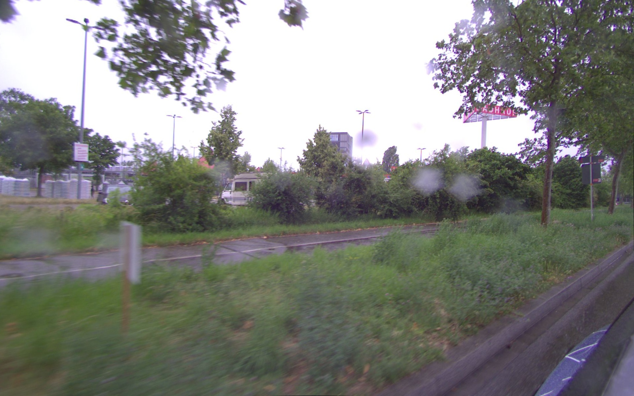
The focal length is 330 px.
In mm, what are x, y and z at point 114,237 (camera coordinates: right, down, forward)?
(-5165, 1087, 8523)

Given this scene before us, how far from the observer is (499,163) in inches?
965

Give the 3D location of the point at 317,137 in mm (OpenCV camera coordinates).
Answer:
(367, -3993, 23886)

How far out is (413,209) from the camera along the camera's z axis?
19.2 m

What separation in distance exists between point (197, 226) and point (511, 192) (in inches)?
902

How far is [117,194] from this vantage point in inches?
360

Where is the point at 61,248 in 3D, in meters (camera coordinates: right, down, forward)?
(-5.64, 1.17, 7.36)

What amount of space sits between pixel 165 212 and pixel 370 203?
986cm

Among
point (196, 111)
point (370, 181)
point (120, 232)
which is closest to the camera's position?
point (196, 111)

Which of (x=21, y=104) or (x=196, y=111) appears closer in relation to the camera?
(x=196, y=111)

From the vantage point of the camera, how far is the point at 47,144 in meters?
24.0

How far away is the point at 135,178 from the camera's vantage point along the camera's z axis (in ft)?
37.9

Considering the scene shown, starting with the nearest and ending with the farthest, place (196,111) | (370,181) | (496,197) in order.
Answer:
(196,111), (370,181), (496,197)

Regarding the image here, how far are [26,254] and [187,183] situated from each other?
14.1 feet

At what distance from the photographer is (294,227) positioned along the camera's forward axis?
1185 cm

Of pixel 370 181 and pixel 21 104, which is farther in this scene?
pixel 21 104

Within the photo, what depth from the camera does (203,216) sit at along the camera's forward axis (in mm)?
10788

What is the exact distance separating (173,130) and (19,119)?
2979cm

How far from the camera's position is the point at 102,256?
717cm

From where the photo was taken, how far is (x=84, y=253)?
7452 millimetres

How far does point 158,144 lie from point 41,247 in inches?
151

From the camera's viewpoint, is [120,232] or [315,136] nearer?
[120,232]

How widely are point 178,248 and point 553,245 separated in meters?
8.19
